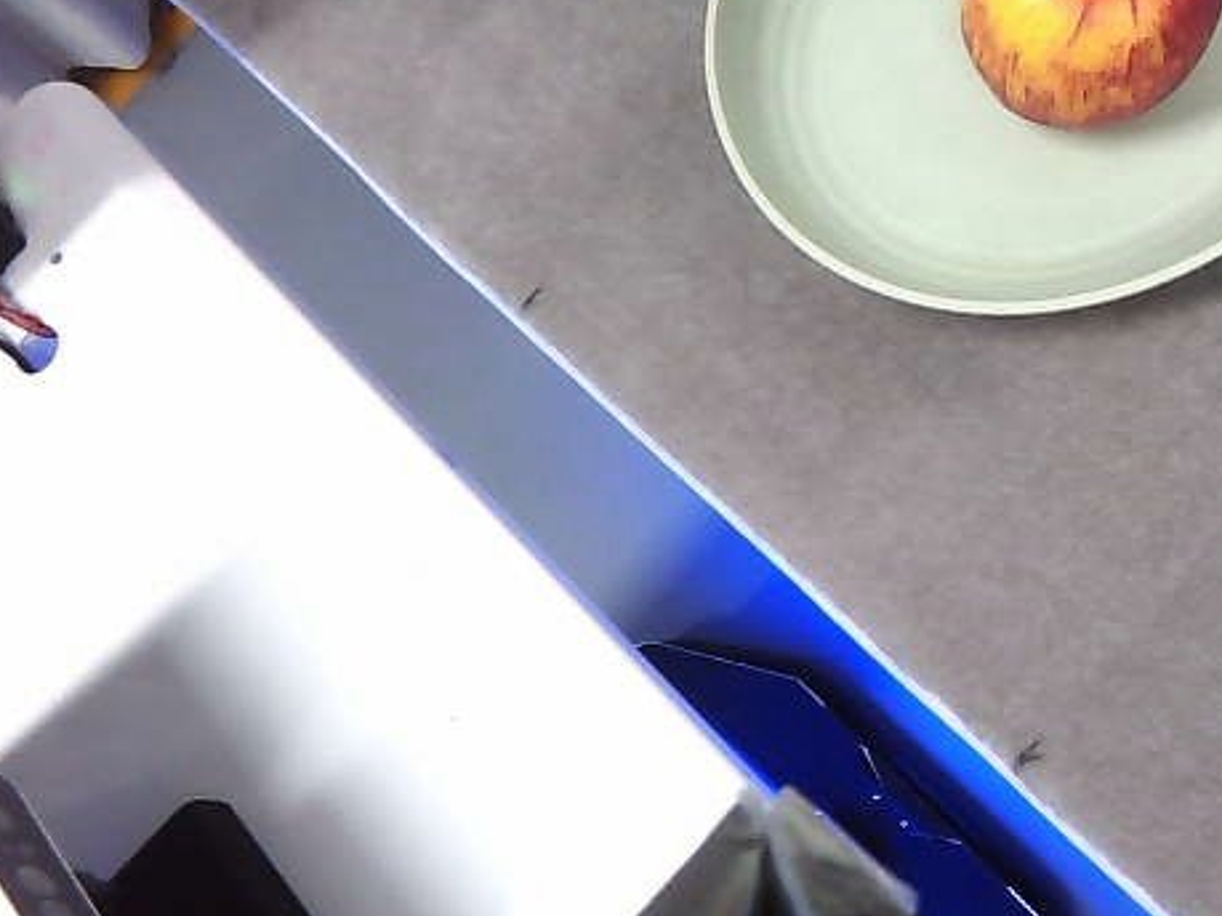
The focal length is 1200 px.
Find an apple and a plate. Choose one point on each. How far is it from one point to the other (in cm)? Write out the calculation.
Apple: pixel (1076, 43), depth ≈ 30.5 cm
Plate: pixel (863, 129), depth ≈ 37.6 cm
Difference in the image plane ≈ 4.9 cm
Depth difference = 37.6 - 30.5 = 7.1 cm
Distance = sqrt(difference in the image plane^2 + depth difference^2) = sqrt(4.9^2 + 7.1^2) = 8.6 cm
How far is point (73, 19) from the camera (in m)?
1.409
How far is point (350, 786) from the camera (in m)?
0.381
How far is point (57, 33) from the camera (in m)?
1.418
